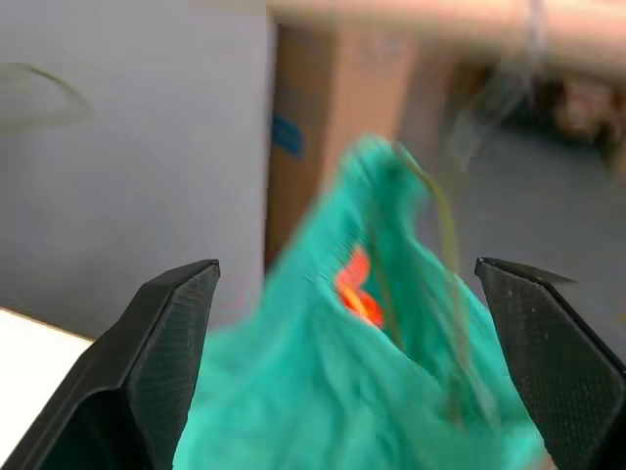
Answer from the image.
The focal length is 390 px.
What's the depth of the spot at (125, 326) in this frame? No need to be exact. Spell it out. Sixty-nine millimetres.
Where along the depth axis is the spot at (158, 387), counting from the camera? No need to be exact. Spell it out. Sixty-nine millimetres.
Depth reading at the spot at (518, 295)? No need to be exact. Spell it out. Eighty-seven millimetres.
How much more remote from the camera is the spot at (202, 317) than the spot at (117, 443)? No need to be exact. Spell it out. Thirty-six millimetres.
